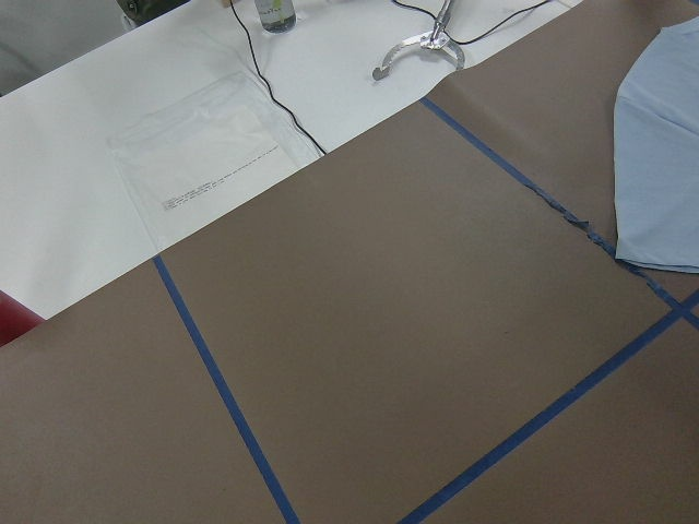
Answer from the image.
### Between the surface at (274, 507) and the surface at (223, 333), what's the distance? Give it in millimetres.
It comes to 185 millimetres.

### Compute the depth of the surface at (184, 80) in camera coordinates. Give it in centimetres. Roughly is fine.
Its depth is about 96 centimetres.

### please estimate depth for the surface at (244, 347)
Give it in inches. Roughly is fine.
Looks like 21 inches.

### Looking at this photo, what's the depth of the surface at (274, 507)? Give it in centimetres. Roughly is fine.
The surface at (274, 507) sits about 45 centimetres away.

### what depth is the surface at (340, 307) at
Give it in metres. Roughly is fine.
The depth is 0.54 metres.

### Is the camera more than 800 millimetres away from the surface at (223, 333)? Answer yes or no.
no

